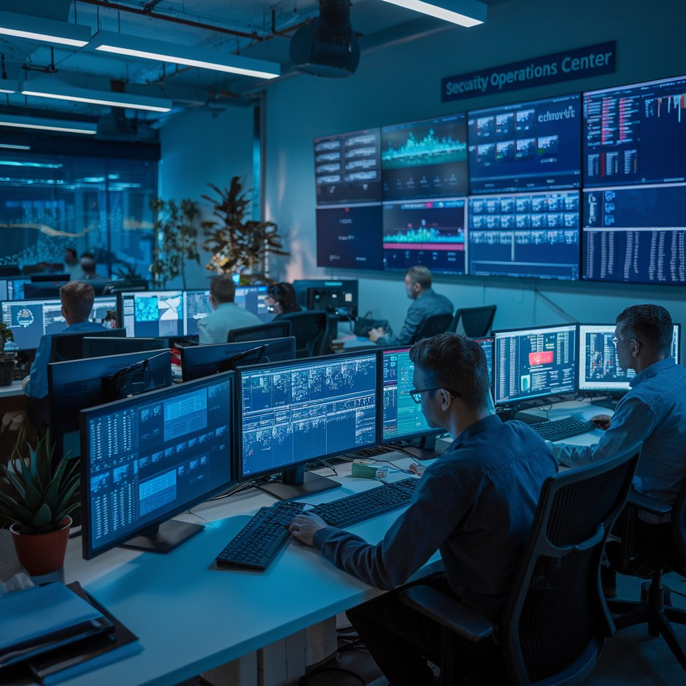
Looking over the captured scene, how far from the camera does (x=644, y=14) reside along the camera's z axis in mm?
4434

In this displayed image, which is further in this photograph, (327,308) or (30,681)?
(327,308)

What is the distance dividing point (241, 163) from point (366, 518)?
24.5 ft

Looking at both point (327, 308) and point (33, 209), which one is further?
point (33, 209)

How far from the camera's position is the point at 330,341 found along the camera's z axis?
5.10 m

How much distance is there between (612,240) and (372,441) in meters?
2.79

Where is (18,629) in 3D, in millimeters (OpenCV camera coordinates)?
(-634, 559, 1396)

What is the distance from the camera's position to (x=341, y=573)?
70.8 inches

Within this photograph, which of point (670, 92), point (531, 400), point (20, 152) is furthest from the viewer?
point (20, 152)

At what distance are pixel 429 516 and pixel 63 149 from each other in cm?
1023

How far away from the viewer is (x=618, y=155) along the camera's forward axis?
4473mm

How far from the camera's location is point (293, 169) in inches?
306

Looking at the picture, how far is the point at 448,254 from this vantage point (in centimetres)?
579

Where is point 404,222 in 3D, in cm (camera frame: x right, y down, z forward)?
(54, -104, 621)

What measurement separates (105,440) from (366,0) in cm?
510

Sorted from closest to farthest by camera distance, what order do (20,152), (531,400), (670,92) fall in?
(531,400) → (670,92) → (20,152)

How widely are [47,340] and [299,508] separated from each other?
2.00m

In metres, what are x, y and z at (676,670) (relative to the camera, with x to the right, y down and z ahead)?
(1.21, 1.19, 2.60)

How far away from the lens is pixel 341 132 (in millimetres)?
6992

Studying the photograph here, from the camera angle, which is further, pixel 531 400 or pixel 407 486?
pixel 531 400

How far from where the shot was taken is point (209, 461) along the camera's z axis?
6.68ft

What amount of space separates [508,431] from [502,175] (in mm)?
3841

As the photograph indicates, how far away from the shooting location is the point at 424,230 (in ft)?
19.6
